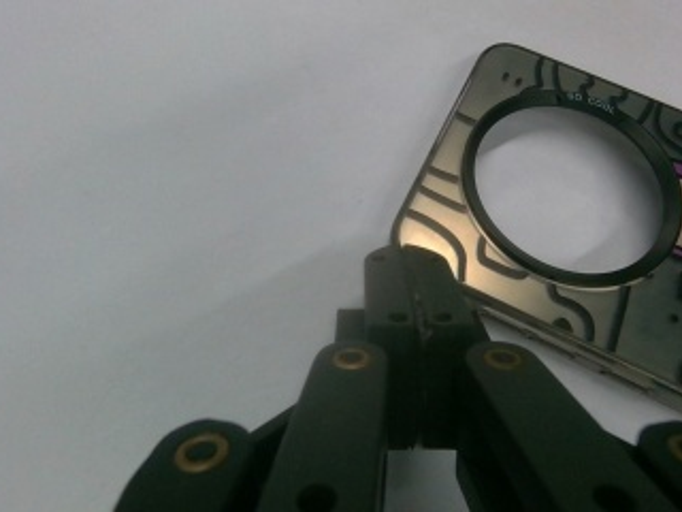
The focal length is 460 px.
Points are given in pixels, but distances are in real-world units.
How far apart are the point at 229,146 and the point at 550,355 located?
11.7 cm

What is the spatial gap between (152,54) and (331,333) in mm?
112

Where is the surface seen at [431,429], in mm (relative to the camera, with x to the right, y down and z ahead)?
(16, 30, 79)

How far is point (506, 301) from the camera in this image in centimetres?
12.1

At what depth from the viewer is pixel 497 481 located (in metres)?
0.063

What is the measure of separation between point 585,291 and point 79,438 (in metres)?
0.141

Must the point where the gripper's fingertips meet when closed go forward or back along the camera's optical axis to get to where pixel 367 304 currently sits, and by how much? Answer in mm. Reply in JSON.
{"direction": "back", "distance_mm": 28}

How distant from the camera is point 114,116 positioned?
15.1 centimetres

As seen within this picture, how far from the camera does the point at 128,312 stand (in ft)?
0.433

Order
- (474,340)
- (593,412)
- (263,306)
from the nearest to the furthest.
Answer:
(474,340) < (593,412) < (263,306)

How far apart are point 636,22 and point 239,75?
0.154 m

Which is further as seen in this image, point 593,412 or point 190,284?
point 190,284

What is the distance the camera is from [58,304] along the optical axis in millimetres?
132

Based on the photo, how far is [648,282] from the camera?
117mm

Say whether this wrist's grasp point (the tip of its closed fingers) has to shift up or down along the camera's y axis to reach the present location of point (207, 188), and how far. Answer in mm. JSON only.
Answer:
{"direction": "up", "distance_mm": 28}

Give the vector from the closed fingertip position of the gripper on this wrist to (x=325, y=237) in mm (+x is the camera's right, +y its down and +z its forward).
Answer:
(-18, -13, 29)

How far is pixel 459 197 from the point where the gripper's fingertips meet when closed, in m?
0.037

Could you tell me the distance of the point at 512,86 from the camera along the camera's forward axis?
6.00 inches

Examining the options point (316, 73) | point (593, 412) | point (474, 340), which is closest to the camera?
point (474, 340)

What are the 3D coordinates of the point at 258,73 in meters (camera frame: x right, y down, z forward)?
(-0.028, -0.062, 0.158)

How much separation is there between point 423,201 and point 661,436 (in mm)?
86

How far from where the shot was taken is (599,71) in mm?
167

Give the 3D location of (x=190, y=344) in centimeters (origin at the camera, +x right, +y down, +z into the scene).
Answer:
(-4.2, 2.5, 13.0)

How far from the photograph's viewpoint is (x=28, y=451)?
12.0 cm

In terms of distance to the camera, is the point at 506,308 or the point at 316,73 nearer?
the point at 506,308

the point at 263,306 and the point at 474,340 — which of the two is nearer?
the point at 474,340

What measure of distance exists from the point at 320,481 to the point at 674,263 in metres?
0.122
